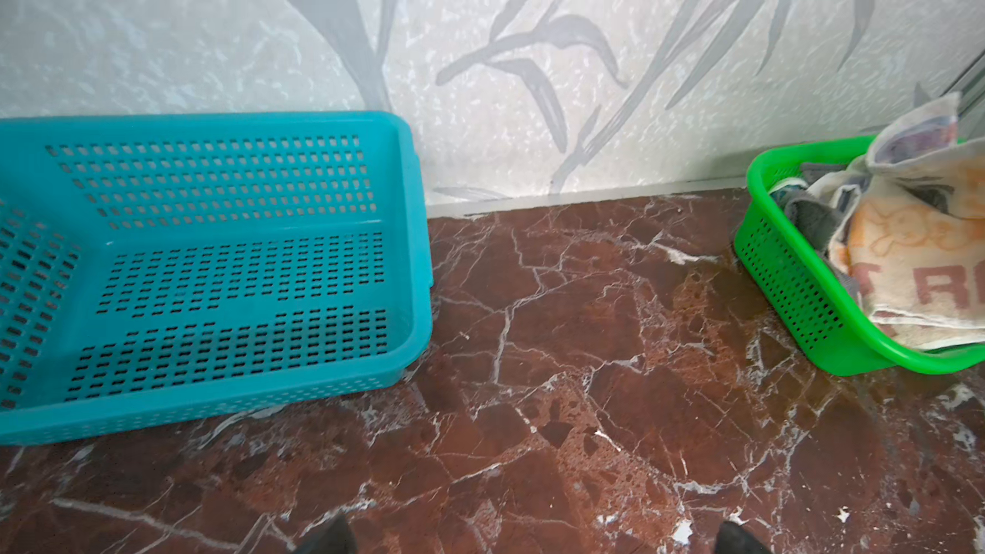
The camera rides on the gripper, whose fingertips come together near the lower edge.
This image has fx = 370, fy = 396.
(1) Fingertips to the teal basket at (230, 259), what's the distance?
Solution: 17.3 inches.
